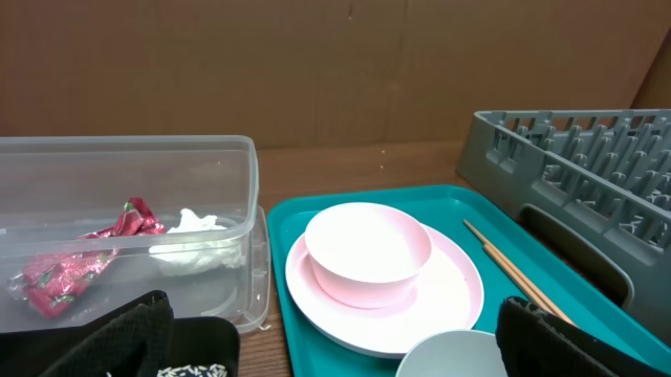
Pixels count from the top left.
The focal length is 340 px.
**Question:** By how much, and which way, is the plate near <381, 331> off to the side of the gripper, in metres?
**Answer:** right by 0.038

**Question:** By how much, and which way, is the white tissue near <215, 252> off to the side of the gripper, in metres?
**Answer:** left by 0.085

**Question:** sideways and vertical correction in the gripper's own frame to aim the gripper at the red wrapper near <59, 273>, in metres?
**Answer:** left by 0.184, down by 0.077

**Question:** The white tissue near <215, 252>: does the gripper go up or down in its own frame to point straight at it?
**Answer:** down

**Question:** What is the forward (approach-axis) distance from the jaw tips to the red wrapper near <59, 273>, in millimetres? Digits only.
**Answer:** 105

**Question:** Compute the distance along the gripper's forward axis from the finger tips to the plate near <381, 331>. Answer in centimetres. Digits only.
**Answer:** 13.2

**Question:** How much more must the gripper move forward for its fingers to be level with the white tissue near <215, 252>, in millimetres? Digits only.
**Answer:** 125

